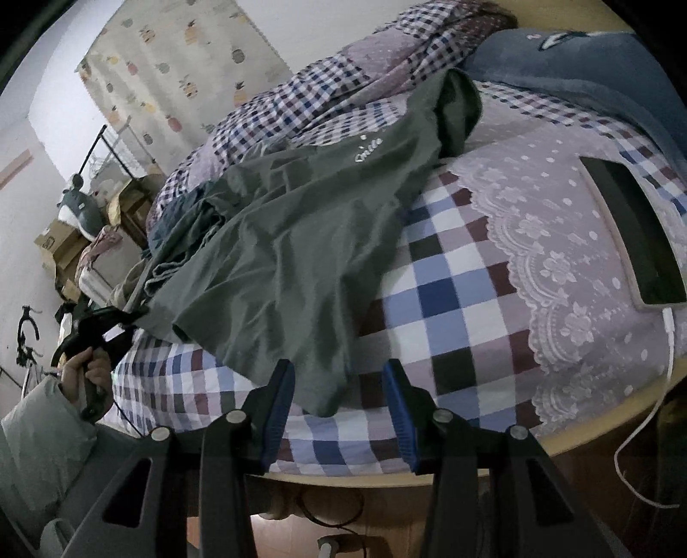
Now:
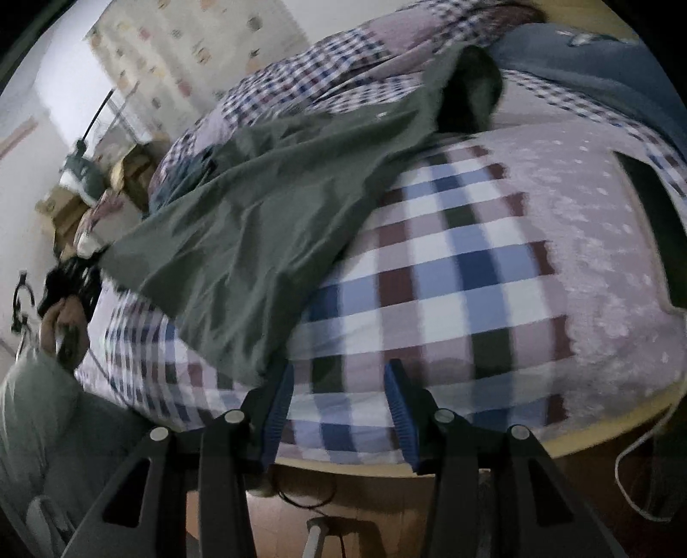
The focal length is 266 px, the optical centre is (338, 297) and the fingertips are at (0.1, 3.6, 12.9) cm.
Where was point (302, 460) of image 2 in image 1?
[301, 475]
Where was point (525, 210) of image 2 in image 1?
[489, 234]
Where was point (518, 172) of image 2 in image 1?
[483, 196]
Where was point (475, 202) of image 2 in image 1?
[442, 231]
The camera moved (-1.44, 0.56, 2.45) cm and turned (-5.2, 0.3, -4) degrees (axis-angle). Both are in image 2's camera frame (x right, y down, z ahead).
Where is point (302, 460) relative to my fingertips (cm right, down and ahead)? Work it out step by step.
Same point in image 1: (301, 475)
Lens distortion: too large to triangulate
Estimated depth: about 18.4 cm
Right of the camera: about -2.9 cm
Down from the camera: about 13.1 cm
Offset = (right, down, depth) - fingertips = (-2.9, 13.1, 18.4) - (0.1, 3.6, 12.9) = (-3.0, 9.5, 5.5) cm
Between the fingers? no
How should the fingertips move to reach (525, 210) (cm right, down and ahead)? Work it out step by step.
Same point in image 1: (489, 234)
Lens distortion: too large to triangulate
Estimated depth: about 14.1 cm
Right of the camera: about 12.8 cm
Down from the camera: about -5.9 cm
Offset = (right, down, depth) - fingertips = (12.8, -5.9, 14.1) - (0.1, 3.6, 12.9) = (12.7, -9.5, 1.2) cm
Between the fingers? no
